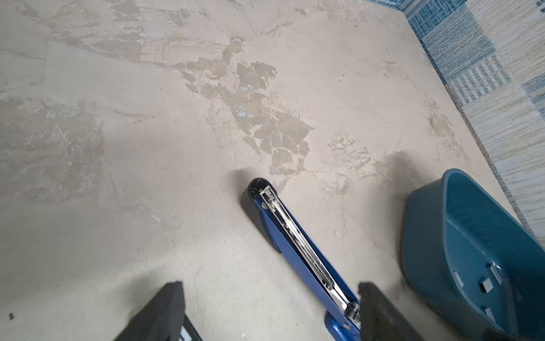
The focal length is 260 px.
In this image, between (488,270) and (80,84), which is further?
(488,270)

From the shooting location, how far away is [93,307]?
18.0 cm

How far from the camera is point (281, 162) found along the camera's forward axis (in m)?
0.295

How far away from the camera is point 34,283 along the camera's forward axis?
0.170 m

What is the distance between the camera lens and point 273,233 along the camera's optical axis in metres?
0.244

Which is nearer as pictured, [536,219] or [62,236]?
[62,236]

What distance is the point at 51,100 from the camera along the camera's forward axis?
0.205 m

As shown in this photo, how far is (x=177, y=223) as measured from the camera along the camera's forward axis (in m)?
0.221

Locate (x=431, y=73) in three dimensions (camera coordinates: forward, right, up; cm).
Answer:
(58.4, 36.3, 20.8)

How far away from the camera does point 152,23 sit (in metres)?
0.274

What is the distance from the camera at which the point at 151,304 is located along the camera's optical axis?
0.280 ft

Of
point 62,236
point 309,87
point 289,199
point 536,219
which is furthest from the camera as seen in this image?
point 536,219

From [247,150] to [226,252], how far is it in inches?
3.87

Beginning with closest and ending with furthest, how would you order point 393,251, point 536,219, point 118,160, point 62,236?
point 62,236
point 118,160
point 393,251
point 536,219

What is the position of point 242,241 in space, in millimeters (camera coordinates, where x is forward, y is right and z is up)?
(244, -28, -60)

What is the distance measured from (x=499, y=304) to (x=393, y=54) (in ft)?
1.420

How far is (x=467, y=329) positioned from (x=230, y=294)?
0.279 m

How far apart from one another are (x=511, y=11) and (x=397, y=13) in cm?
21.8

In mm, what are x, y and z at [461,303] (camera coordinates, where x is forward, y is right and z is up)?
(269, 185, -120)

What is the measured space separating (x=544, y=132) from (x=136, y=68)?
729 millimetres

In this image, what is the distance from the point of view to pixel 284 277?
0.827ft

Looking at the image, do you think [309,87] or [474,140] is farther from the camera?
[474,140]
